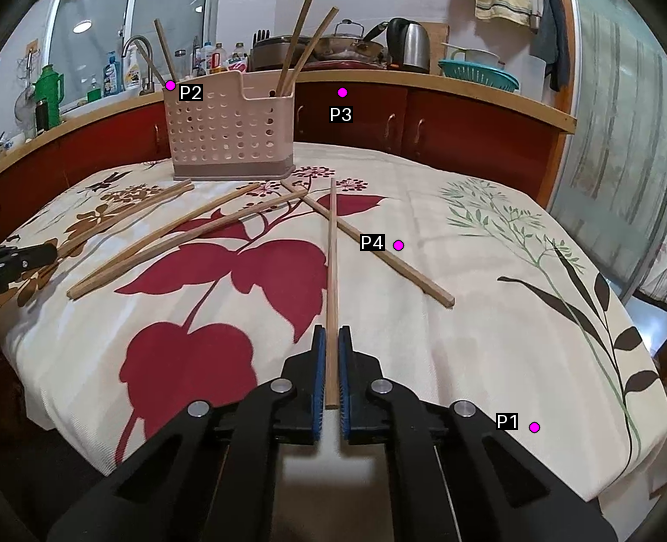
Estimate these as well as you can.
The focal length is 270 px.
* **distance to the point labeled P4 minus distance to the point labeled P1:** 5 inches.
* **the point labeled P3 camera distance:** 26 inches.
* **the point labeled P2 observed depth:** 9 inches.
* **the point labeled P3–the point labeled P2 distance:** 22 inches.
